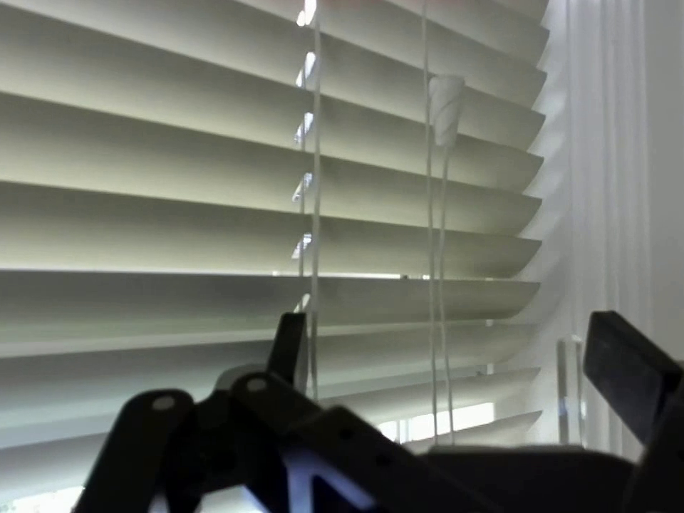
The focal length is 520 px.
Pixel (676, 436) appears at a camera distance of 9 cm.
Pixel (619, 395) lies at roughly 14 cm from the camera.
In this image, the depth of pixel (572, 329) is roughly 24 cm.
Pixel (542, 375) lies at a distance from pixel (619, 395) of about 11 cm.
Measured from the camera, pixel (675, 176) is 25 cm away.
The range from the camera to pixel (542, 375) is 24 cm.
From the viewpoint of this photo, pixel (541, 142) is 25 cm away.
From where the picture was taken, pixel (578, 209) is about 24 cm away.
